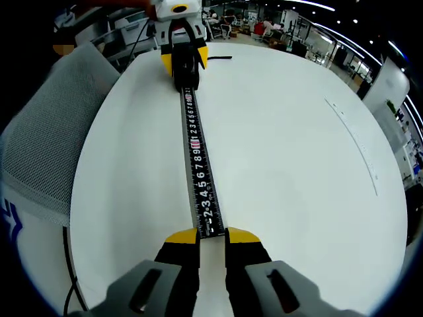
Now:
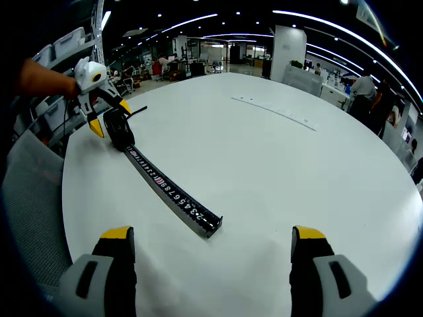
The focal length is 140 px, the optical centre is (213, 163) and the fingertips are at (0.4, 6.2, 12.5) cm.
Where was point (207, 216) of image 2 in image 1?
[215, 219]
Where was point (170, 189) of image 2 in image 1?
[199, 160]
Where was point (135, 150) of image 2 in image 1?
[192, 94]
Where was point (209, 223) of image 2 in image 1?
[210, 227]
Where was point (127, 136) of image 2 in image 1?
[191, 77]
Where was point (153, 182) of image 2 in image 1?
[187, 141]
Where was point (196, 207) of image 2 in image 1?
[211, 201]
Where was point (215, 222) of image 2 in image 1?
[218, 231]
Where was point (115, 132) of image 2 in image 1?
[179, 69]
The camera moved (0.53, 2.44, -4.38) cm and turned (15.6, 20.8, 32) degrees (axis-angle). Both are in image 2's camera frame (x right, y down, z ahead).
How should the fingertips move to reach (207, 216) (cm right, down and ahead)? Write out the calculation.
Same point in image 1: (215, 219)
Lens distortion: small
With the camera's turn undone = (215, 219) rotated by (-15.6, -20.8, -32) degrees = (209, 273)
Parallax in y = 273 - 216 = 57 px
Pixels from centre = 273 - 163 = 110 px
Depth = (focal length * move down - pixels from centre * move ahead) / parallax = (140 * 2.44 - 110 * (-4.38)) / 57 = (341.6 - (-481.8)) / 57 = 823.4 / 57 = 14.4 cm
Right of the camera ≈ -0.7 cm
Down from the camera ≈ 5.7 cm
Offset = (right, down, depth) - fingertips = (-0.7, 5.7, 14.4) - (0.4, 6.2, 12.5) = (-1.1, -0.5, 1.9) cm
If I closed now, would that point be between the fingertips? no
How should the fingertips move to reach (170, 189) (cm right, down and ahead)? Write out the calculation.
Same point in image 1: (199, 160)
Lens distortion: small
With the camera's turn undone = (199, 160) rotated by (-15.6, -20.8, -32) degrees = (156, 224)
Parallax in y = 224 - 189 = 35 px
Pixels from centre = 224 - 163 = 61 px
Depth = (focal length * move down - pixels from centre * move ahead) / parallax = (140 * 2.44 - 61 * (-4.38)) / 35 = (341.6 - (-267.18)) / 35 = 608.78 / 35 = 17.4 cm
Right of the camera ≈ -5.7 cm
Down from the camera ≈ 3.3 cm
Offset = (right, down, depth) - fingertips = (-5.7, 3.3, 17.4) - (0.4, 6.2, 12.5) = (-6.1, -2.9, 4.9) cm
If I closed now, would that point be between the fingertips? no
